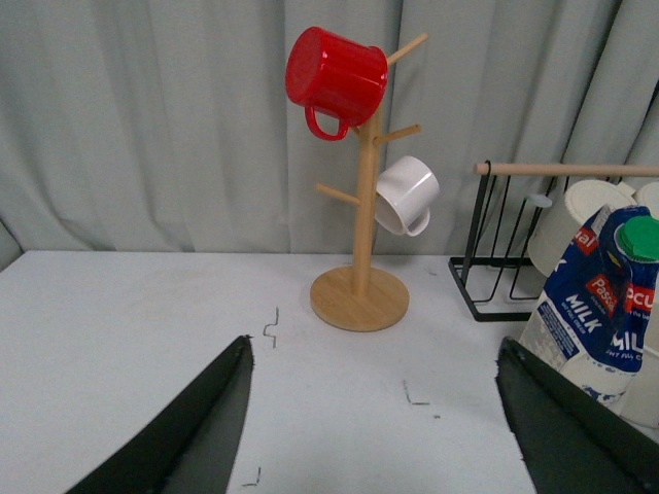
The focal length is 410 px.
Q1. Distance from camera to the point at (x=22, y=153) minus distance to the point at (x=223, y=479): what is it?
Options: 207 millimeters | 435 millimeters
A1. 435 millimeters

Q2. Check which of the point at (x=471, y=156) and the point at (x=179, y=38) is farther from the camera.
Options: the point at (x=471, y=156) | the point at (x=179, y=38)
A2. the point at (x=471, y=156)

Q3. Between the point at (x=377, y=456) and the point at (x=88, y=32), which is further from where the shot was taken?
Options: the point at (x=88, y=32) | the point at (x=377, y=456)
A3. the point at (x=88, y=32)

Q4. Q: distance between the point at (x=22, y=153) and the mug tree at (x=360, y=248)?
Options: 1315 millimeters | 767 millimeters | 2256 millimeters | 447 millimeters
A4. 447 millimeters

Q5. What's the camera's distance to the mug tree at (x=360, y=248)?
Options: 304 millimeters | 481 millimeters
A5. 481 millimeters

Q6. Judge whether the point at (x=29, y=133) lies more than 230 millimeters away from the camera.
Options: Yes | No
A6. Yes

